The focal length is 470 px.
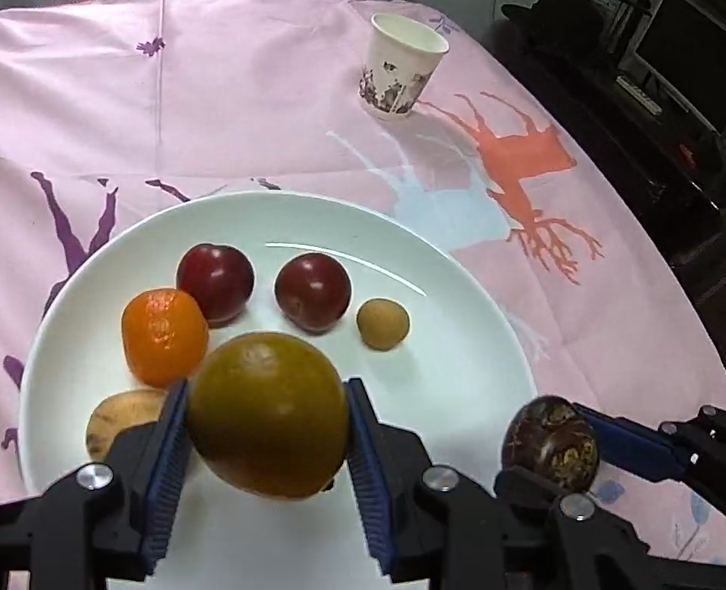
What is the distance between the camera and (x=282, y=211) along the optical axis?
0.892 feet

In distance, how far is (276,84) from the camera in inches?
15.62

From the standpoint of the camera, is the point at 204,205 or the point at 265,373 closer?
the point at 265,373

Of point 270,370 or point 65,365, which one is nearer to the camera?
point 270,370

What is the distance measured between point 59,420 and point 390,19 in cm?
40.3

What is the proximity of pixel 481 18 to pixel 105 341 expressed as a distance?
52.19 inches

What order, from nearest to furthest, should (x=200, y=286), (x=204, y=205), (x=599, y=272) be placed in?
(x=200, y=286) < (x=204, y=205) < (x=599, y=272)

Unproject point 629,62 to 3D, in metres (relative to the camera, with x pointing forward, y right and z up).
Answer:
(1.217, 0.917, 0.715)

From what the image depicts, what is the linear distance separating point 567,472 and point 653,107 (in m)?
1.12

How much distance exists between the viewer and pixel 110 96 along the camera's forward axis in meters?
0.33

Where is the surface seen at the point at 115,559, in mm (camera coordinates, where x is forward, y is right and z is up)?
(61, -38, -45)

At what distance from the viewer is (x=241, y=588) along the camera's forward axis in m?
0.17

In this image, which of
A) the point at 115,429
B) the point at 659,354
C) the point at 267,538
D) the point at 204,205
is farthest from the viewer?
the point at 659,354

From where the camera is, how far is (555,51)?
100.1cm

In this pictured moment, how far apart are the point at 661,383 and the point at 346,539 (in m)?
0.27

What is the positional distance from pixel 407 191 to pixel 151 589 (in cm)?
30.7

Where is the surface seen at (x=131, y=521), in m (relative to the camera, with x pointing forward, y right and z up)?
(0.067, -0.038, -0.040)

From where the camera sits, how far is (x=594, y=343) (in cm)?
31.8

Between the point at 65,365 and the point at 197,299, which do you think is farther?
the point at 197,299

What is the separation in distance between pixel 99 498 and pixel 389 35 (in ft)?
1.24

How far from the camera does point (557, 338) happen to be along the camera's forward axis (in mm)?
313

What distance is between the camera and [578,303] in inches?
13.33

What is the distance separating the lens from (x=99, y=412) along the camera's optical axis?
166mm
